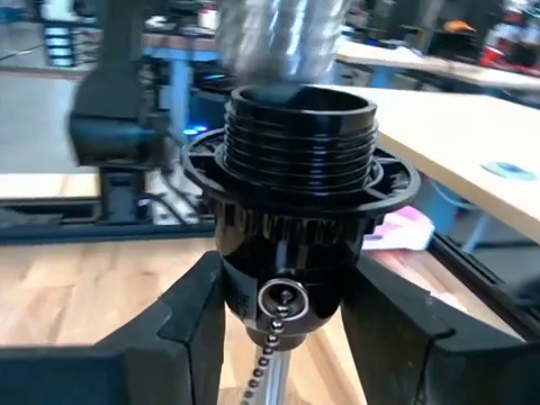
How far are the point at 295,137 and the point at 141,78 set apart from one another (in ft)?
1.010

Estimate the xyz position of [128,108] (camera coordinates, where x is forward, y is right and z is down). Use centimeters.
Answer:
(33.2, -13.3, -8.8)

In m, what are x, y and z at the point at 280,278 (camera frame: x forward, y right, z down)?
(0.083, 0.002, 0.017)

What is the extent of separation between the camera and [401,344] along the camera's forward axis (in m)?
0.069

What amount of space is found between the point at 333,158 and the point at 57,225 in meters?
0.370

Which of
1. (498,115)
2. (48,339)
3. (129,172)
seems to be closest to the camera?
(48,339)

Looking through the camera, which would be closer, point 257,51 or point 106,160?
point 257,51

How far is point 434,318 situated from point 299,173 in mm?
36

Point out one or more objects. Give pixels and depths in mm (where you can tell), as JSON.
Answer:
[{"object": "black threaded socket", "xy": [302, 158], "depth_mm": 75}, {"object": "bead chain", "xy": [268, 349]}]

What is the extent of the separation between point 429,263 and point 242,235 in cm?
37.8

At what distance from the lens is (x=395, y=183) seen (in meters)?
0.088

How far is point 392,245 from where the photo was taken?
1.367 ft

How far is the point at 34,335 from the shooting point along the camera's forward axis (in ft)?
0.856

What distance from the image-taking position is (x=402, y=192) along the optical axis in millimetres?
84

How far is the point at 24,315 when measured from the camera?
27.5 centimetres

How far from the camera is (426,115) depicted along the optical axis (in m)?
0.790

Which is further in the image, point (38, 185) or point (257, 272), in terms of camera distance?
point (38, 185)

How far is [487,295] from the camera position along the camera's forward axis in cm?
36.8
